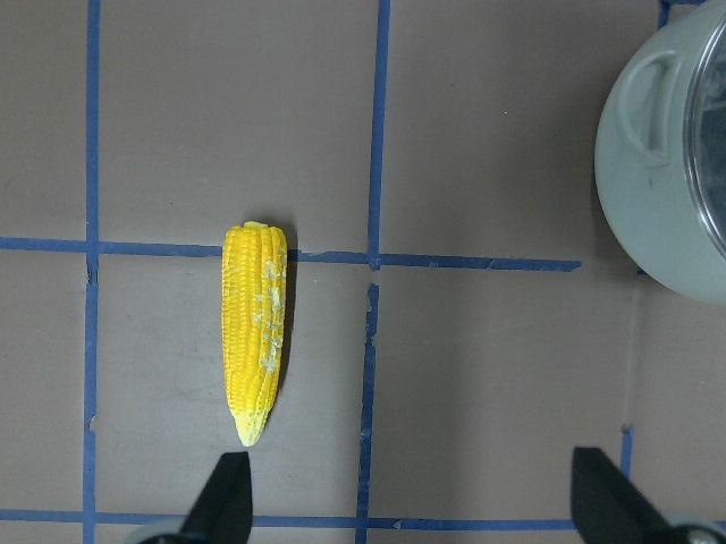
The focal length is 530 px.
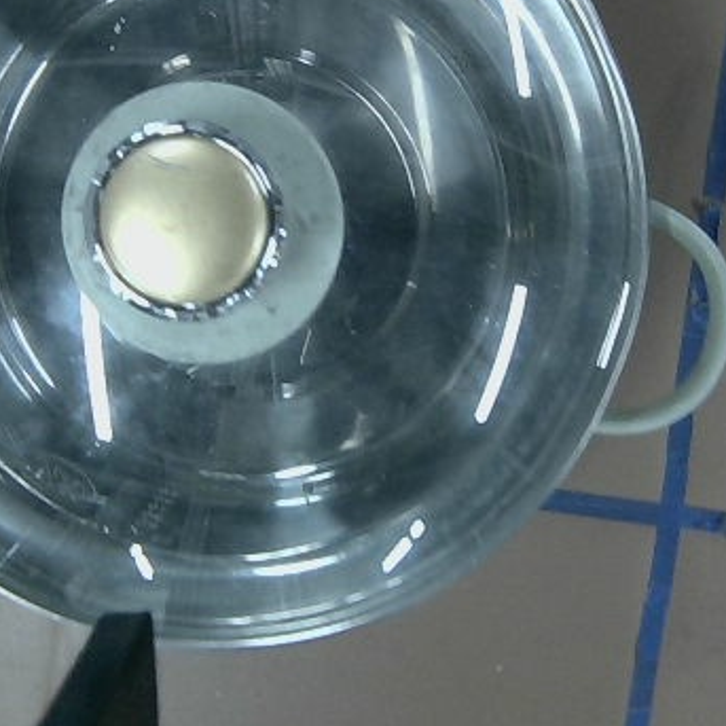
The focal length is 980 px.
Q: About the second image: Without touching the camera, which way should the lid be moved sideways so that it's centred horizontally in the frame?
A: right
